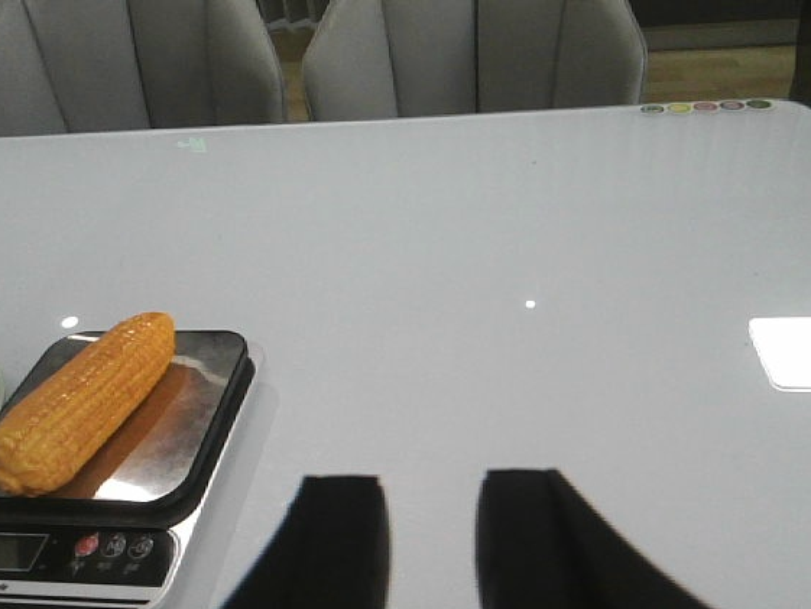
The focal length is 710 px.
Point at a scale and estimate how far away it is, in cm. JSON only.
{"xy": [94, 548], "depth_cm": 36.3}
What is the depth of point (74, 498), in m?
0.374
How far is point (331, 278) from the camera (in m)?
0.586
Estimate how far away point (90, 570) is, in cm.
35.3
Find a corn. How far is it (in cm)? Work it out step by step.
Location: (59, 426)
Edges: (55, 373), (114, 431)
Span in the image = sqrt((114 - 55)^2 + (431 - 373)^2) = 83 px
Real span: about 4.4 cm
Depth = focal length * real span / span in the image = 710 * 4.4 / 83 = 37.6 cm
